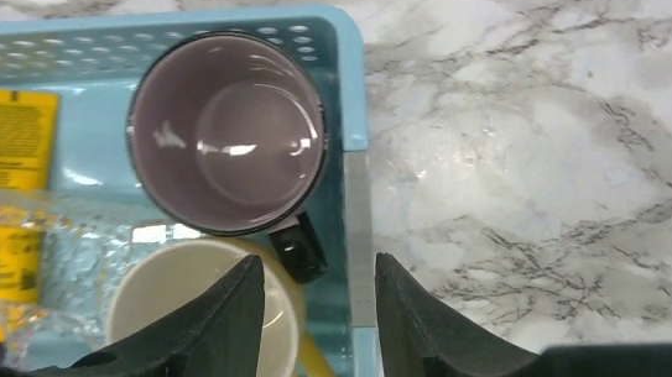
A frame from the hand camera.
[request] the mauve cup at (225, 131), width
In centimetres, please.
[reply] Approx. 8.8 centimetres
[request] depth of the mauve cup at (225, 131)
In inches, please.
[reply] Approx. 10.2 inches
